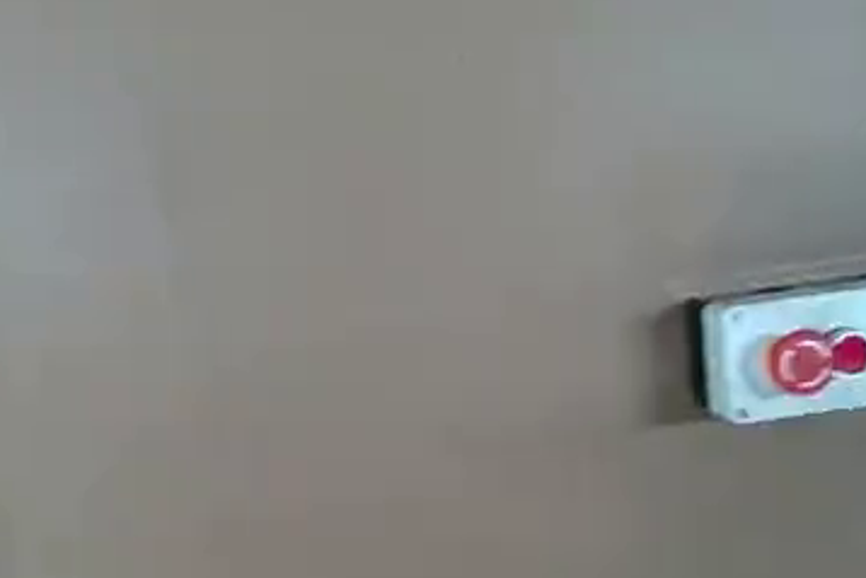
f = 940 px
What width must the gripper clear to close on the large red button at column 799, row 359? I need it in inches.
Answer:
1.4
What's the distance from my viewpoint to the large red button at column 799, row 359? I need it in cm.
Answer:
53.5
